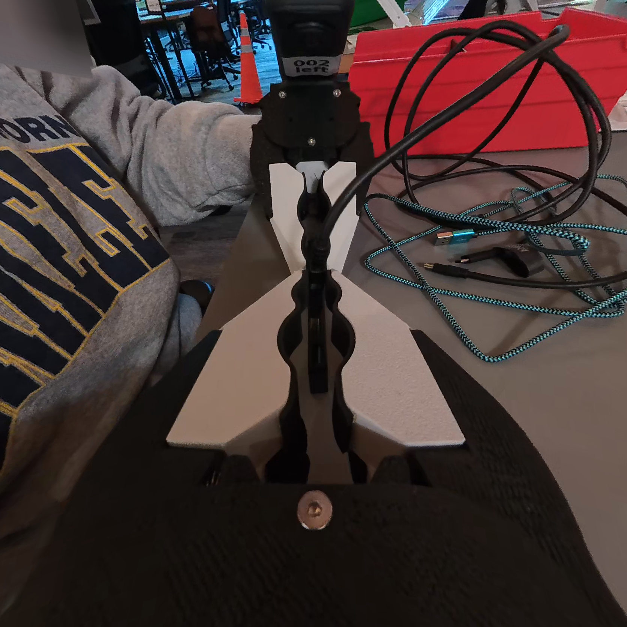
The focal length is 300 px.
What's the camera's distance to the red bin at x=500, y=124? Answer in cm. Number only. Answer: 29.7
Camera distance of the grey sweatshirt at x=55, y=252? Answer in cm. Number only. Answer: 24.9
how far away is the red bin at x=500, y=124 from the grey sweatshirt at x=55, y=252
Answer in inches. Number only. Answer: 16.9
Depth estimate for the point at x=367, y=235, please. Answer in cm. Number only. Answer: 27.8
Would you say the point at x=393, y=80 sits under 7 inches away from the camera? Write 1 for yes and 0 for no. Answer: 0
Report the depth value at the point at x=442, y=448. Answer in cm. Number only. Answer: 6.4
